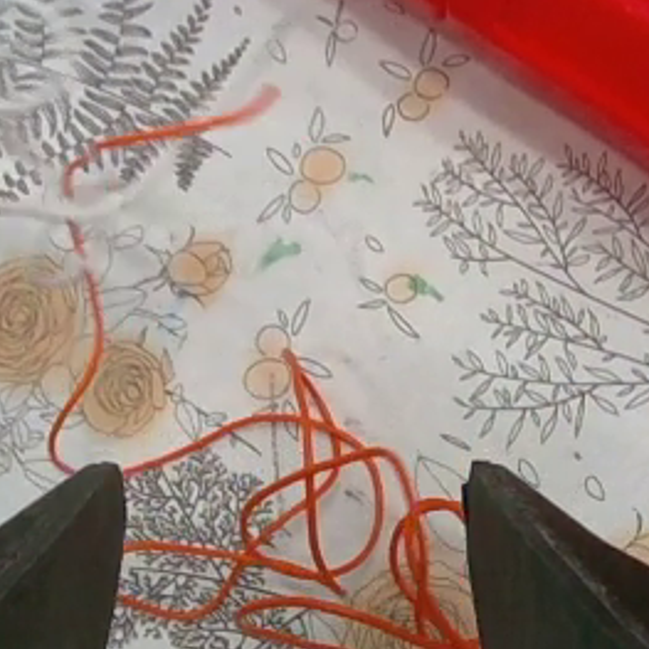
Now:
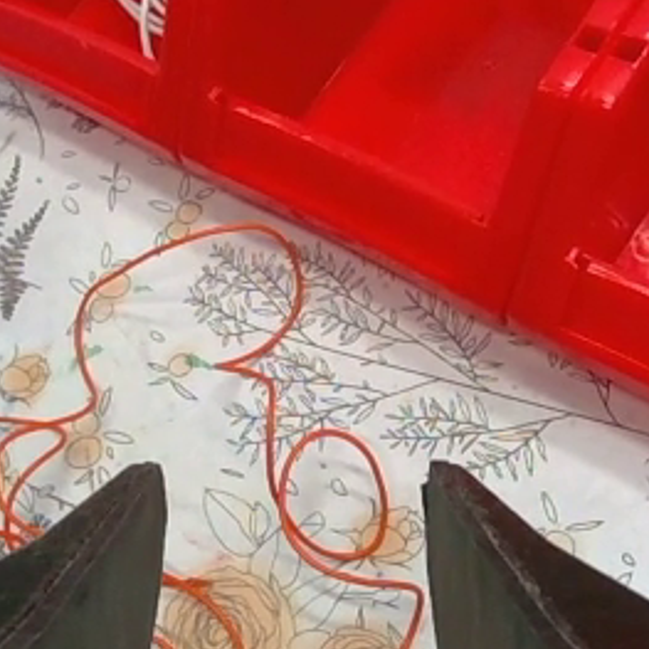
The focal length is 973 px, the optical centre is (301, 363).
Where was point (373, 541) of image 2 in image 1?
hidden
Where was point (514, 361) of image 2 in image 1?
out of view
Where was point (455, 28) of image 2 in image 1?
out of view
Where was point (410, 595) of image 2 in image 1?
out of view
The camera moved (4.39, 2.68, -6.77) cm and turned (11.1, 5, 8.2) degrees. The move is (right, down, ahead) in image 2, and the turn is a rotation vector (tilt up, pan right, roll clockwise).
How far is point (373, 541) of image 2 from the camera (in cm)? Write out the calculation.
Same point in image 1: hidden, so can't triangulate
Depth by eye ≈ 27.8 cm
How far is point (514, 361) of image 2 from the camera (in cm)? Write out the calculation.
Same point in image 1: out of view, so can't triangulate
Depth by eye ≈ 28.9 cm
